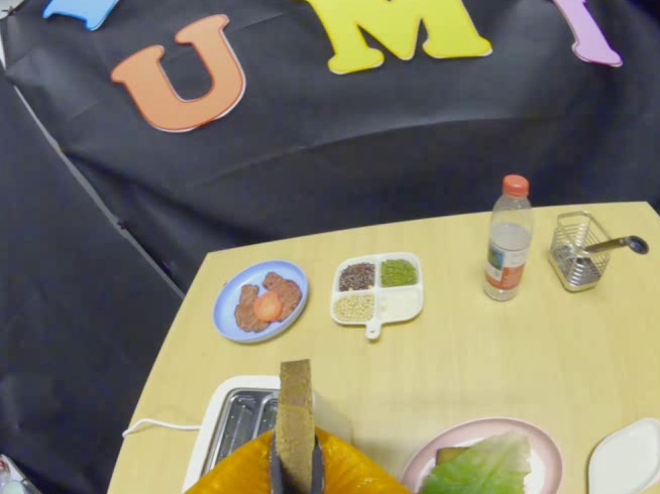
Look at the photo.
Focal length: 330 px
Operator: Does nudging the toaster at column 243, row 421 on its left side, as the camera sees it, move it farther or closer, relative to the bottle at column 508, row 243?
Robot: closer
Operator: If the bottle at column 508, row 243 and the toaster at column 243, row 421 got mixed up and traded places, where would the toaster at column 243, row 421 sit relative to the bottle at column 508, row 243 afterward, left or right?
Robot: right
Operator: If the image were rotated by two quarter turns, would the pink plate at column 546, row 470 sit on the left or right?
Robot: left
